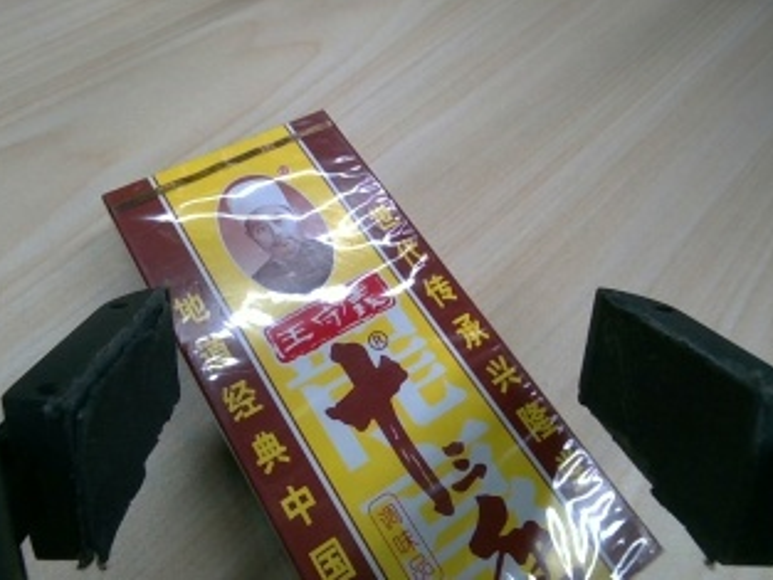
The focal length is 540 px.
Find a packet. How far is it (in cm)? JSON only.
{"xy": [423, 472], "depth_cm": 9.9}
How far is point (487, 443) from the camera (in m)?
0.102
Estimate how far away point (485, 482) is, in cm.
9.9
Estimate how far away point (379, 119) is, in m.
0.170
